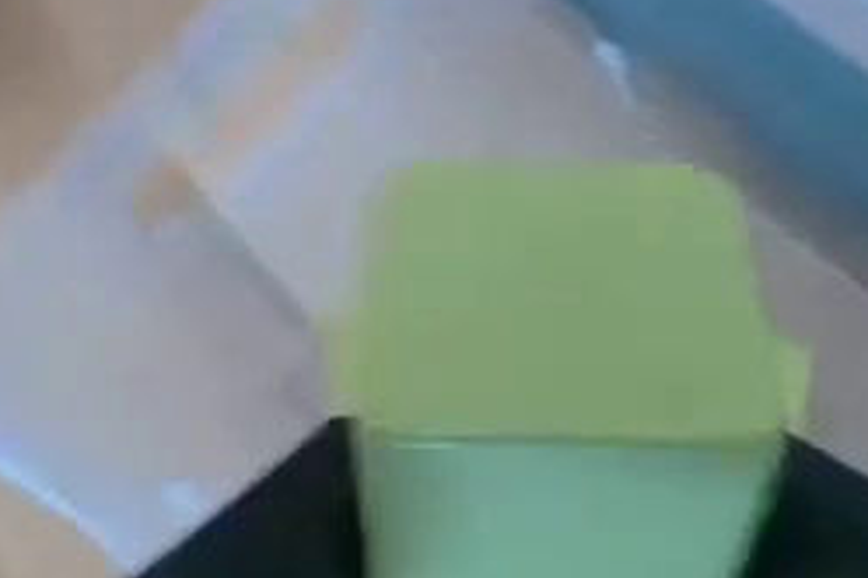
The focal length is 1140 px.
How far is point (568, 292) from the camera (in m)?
0.089
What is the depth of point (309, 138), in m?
0.284
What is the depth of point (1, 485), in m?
0.270
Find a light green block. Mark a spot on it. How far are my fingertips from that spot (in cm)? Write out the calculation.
Where the fingertips would meet: pixel (534, 469), depth: about 10.9 cm
Light green block: pixel (558, 467), depth: about 8.2 cm
Ahead = object depth - fingertip depth = 8.2 - 10.9 = -2.7 cm
Right of the fingertips: about -0.1 cm
Down from the fingertips: about -0.5 cm
Distance = sqrt(ahead^2 + right^2 + down^2) = sqrt((-2.7)^2 + (-0.1)^2 + (-0.5)^2) = 2.7 cm
